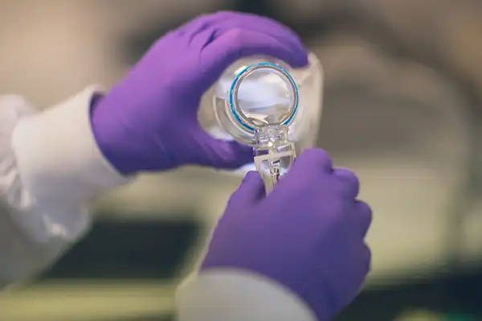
Question: What does the glass bottle seen at (266, 110) measure across, in cm? Roughly is fine.
Answer: 9 cm

Question: need width of the white cuff seen at (61, 167)
Use cm. Roughly is fine.
Answer: 8 cm

Question: Ignore everything else; how wide is the purple glove seen at (178, 91), in cm? Roughly is fine.
Answer: 10 cm

